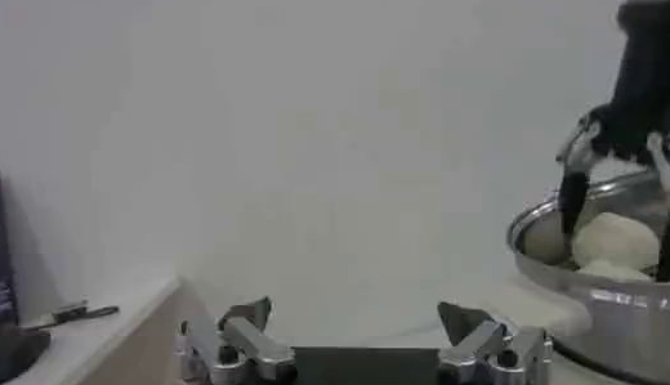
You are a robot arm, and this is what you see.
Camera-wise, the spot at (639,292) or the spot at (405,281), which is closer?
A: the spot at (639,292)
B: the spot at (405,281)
A
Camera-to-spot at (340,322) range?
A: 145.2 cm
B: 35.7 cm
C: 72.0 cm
C
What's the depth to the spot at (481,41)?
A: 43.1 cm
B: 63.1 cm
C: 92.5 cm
B
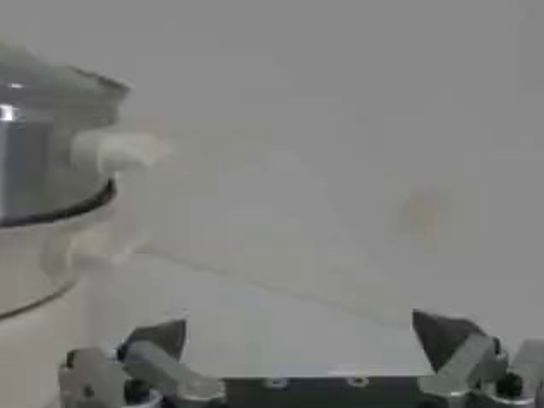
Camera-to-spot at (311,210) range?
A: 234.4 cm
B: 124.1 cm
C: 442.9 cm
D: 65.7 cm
D
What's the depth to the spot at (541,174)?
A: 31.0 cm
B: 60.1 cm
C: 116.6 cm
B
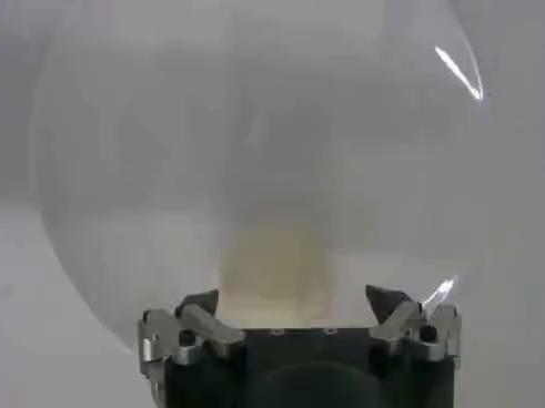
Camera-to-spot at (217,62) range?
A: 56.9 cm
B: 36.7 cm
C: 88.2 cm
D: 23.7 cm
D
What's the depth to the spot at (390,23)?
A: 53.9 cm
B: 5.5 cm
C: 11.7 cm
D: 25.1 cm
D
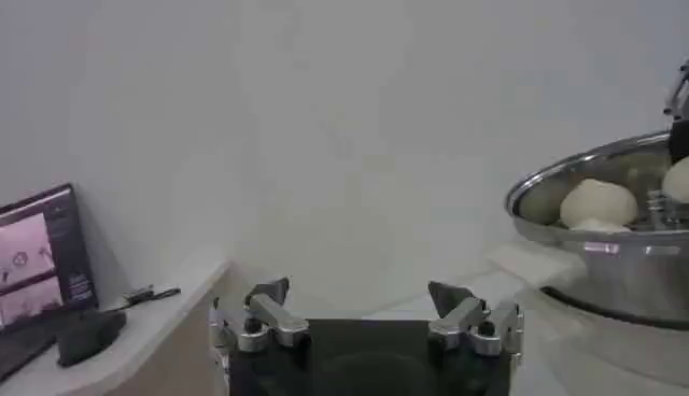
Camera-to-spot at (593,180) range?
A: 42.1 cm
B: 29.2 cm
A
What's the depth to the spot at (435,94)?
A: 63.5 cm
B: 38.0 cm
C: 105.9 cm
A
